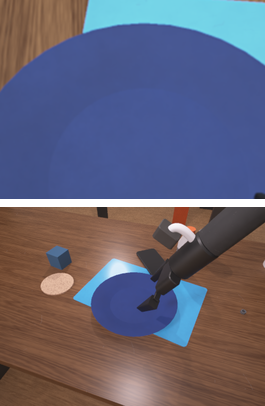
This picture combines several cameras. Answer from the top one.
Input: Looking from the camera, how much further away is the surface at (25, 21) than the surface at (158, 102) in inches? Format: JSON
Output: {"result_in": 1.6}
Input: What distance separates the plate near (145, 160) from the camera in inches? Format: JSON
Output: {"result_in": 8.9}
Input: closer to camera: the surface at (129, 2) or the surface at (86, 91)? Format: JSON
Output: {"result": "surface at (86, 91)"}
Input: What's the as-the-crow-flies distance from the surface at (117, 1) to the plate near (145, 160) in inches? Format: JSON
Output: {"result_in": 6.1}
